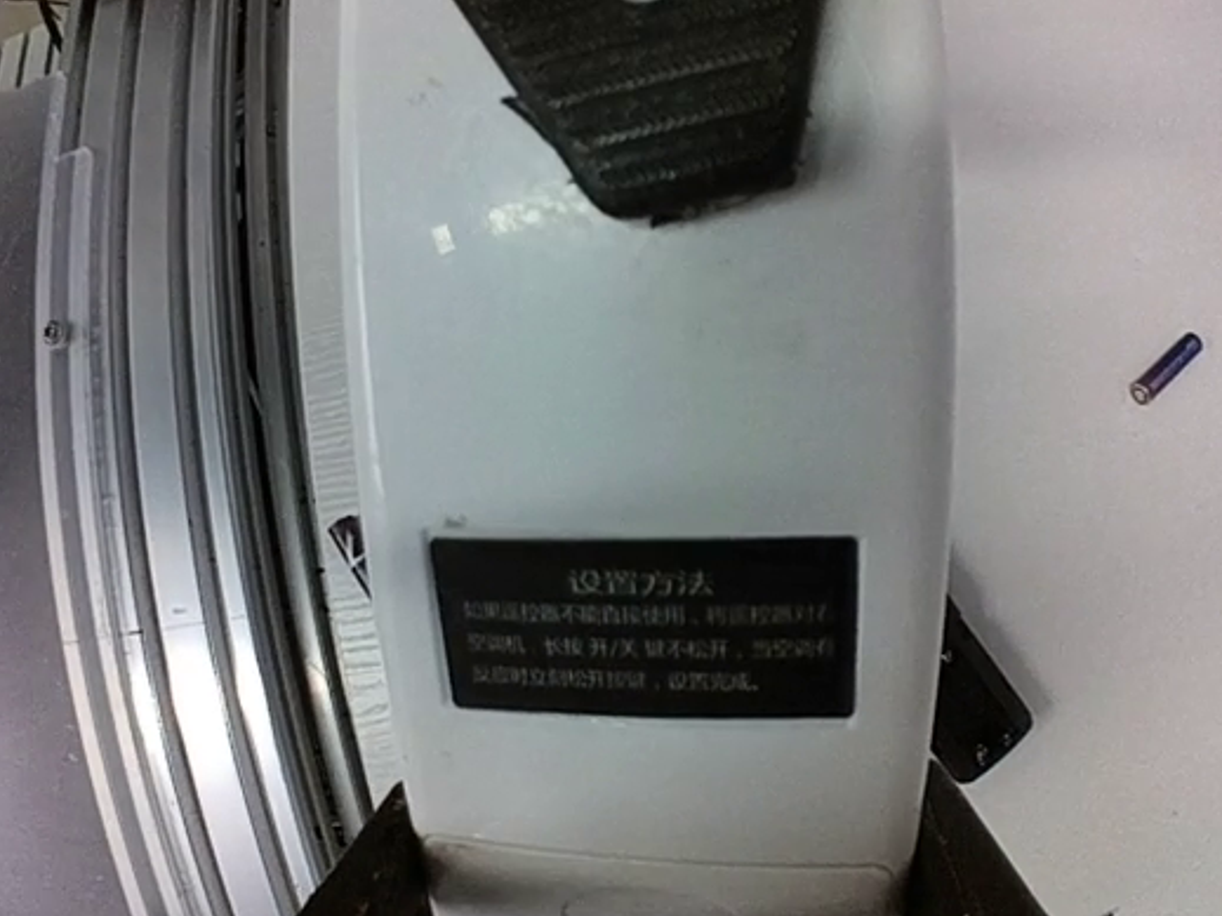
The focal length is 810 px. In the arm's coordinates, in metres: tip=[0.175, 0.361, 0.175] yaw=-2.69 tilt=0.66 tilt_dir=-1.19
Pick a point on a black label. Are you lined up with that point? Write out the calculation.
Black label: pixel (603, 627)
Going straight down, the gripper lands at: (651, 824)
Error right in the image ≈ -0.005 m
Error up in the image ≈ 0.028 m
Image right, in the arm's axes = (cos(yaw), sin(yaw)) = (cos(-2.69), sin(-2.69)) = (-0.900, -0.436)
Image up, in the arm's axes = (-sin(yaw), cos(yaw)) = (0.436, -0.900)
Move = error right × image right + error up × image up = -0.005 × (-0.900, -0.436) + 0.028 × (0.436, -0.900) = (0.017, -0.023) m
New position = tip + move = (0.175, 0.361) + (0.017, -0.023) = (0.192, 0.338) m
Length of the move = √(0.017² + (-0.023)²) = 0.029 m
Lined up (within 0.02 m)? 0.029 ≥ 0.02, so no
